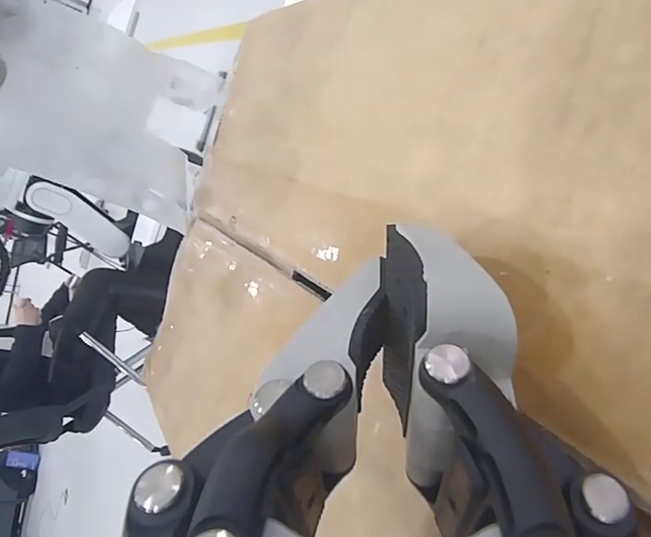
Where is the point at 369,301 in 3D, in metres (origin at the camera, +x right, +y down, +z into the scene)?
(0.010, 0.008, 0.108)

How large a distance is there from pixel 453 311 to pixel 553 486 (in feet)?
0.127

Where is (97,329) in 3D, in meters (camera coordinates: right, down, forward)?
(-0.879, 0.236, 1.874)

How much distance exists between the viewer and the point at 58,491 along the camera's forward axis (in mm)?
4210

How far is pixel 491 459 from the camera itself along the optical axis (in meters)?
0.068

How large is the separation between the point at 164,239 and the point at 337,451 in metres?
2.224

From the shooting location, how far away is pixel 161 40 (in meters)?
4.090

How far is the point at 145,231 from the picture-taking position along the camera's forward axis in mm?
2205

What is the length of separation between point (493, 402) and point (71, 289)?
91.79 inches

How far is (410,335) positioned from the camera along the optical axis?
3.93 inches

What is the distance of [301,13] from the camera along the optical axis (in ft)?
0.714

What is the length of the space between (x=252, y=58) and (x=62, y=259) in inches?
172.29

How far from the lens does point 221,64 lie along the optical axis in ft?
9.068

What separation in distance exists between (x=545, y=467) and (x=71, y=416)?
2.079 meters

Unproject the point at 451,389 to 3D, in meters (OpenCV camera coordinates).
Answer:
(0.022, 0.022, 0.079)

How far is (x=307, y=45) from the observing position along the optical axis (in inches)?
8.25

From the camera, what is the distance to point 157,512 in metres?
0.070
